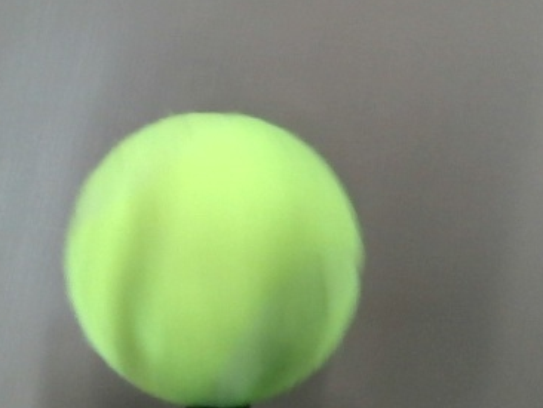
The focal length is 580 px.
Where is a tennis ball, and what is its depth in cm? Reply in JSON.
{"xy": [215, 245], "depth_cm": 13.7}
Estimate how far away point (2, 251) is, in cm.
15.1
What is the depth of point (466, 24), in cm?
16.8
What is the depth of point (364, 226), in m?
0.162
